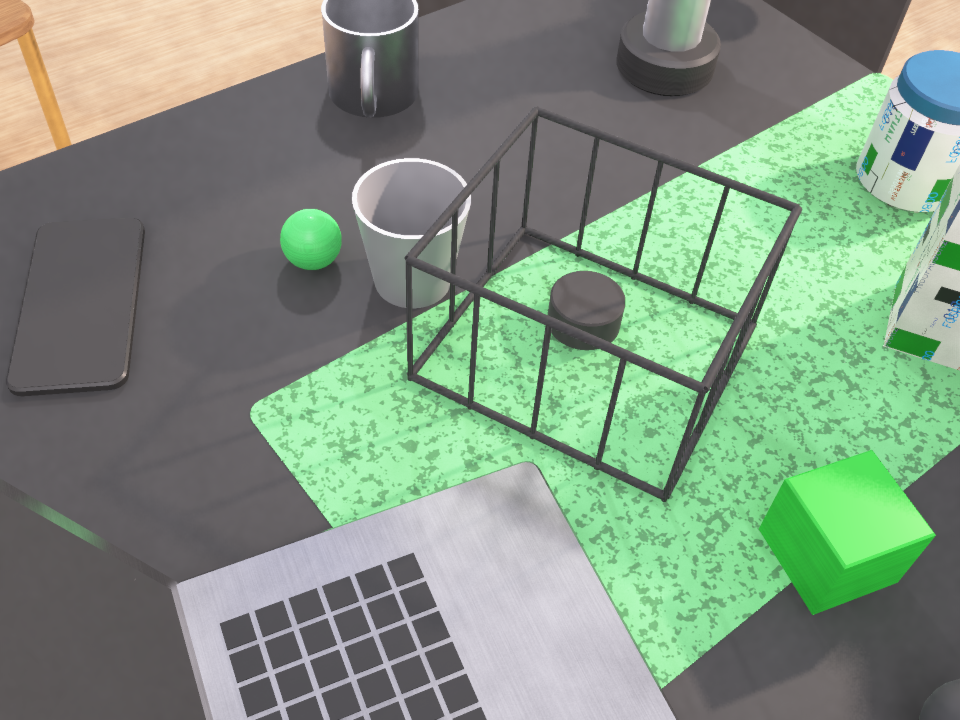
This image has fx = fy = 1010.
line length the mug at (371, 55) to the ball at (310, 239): 17.5 centimeters
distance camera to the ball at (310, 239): 69.0 centimeters
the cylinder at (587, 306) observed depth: 67.4 centimeters
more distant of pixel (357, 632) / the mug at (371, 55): The mug at (371, 55)
